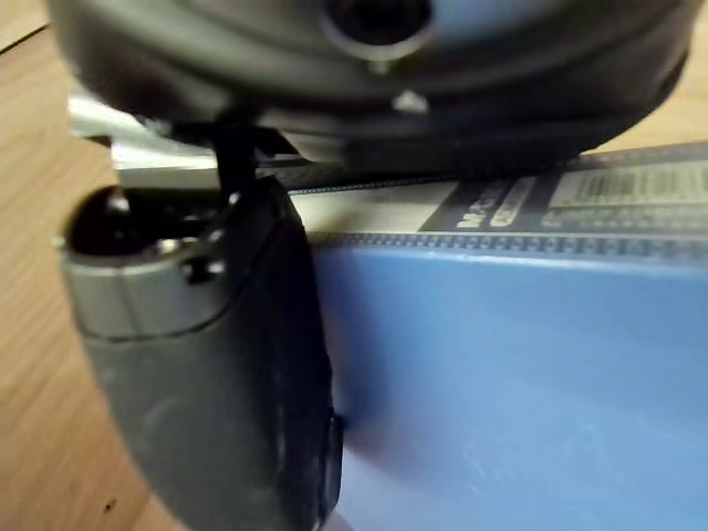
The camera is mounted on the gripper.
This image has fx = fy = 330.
Of the spot at pixel [168, 94] and the spot at pixel [527, 403], which is a longer way from the camera? Answer in a sentence.
It would be the spot at pixel [527, 403].

Of the spot at pixel [195, 99] and the spot at pixel [481, 377], which is a longer way from the camera? Answer in a sentence.
It would be the spot at pixel [481, 377].

From this vantage point, how far off is the blue cover located at [530, 387]? Tell me briefly.
6.3 centimeters.

How much distance separates the camera from the spot at pixel [468, 355]? Tell me briefly.
Roughly 6.6 centimeters from the viewpoint.

